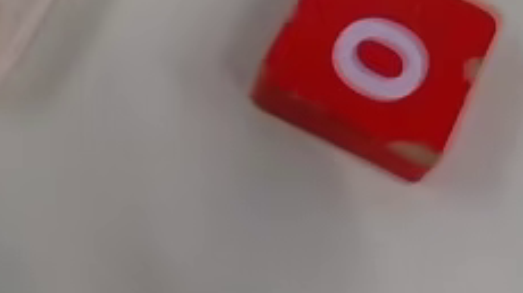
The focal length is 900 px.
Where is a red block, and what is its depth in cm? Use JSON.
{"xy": [374, 62], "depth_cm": 14.4}
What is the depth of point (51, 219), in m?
0.15
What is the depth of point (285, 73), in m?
0.14
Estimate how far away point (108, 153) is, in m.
0.15
